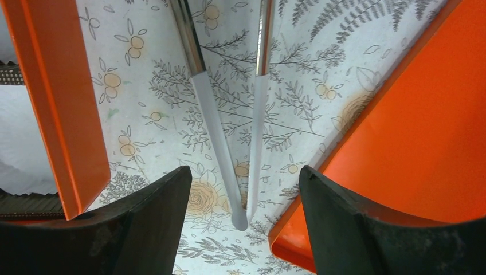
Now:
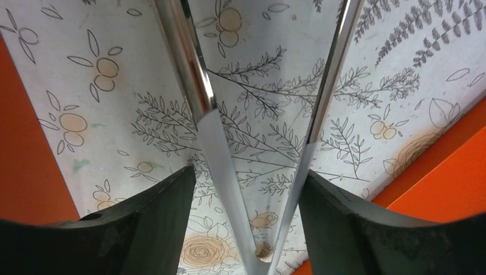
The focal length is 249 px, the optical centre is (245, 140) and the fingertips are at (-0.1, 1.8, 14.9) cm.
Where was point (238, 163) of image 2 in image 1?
[222, 116]
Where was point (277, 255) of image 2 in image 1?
[255, 202]
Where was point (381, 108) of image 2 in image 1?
[321, 74]
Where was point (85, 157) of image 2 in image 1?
[116, 107]
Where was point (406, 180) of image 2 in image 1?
[353, 136]
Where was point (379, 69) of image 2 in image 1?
[313, 45]
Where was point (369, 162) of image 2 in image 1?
[320, 119]
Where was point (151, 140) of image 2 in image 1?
[161, 95]
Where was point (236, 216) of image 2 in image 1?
[224, 166]
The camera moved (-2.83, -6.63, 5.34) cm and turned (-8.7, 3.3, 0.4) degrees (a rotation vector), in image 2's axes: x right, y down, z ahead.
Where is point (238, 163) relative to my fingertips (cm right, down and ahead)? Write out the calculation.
In image 1: (222, 116)
Lens distortion: small
With the camera's turn undone = (222, 116) rotated by (8.7, -3.3, -0.4) degrees = (206, 77)
Shift in y = 77 - 163 = -86 px
Pixels from centre = 77 - 140 = -63 px
Depth = (focal length * move down - pixels from centre * move ahead) / shift = (249 * (-6.63) - (-63) * 5.34) / (-86) = (-1650.87 - (-336.42)) / (-86) = -1314.45 / (-86) = 15.3 cm
Right of the camera = (x - centre x) * depth / focal length = (238 - 245) * 15.3 / 249 = -0.4 cm
Down from the camera = (y - centre y) * depth / focal length = (163 - 140) * 15.3 / 249 = 1.4 cm
From the fingertips = (right, down, depth) - fingertips = (-0.4, 1.4, 15.3) - (-0.1, 1.8, 14.9) = (-0.3, -0.4, 0.4) cm
Would the fingertips close on that exact spot? yes
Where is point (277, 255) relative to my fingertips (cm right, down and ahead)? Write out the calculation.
In image 1: (255, 202)
Lens distortion: small
With the camera's turn undone = (255, 202) rotated by (8.7, -3.3, -0.4) degrees = (241, 163)
Shift in y = 163 - 255 = -92 px
Pixels from centre = 163 - 140 = 23 px
Depth = (focal length * move down - pixels from centre * move ahead) / shift = (249 * (-6.63) - 23 * 5.34) / (-92) = (-1650.87 - 122.82) / (-92) = -1773.69 / (-92) = 19.3 cm
Right of the camera = (x - centre x) * depth / focal length = (277 - 245) * 19.3 / 249 = 2.5 cm
Down from the camera = (y - centre y) * depth / focal length = (255 - 140) * 19.3 / 249 = 8.9 cm
From the fingertips = (right, down, depth) - fingertips = (2.5, 8.9, 19.3) - (-0.1, 1.8, 14.9) = (2.6, 7.1, 4.4) cm
Would the fingertips close on that exact spot? no
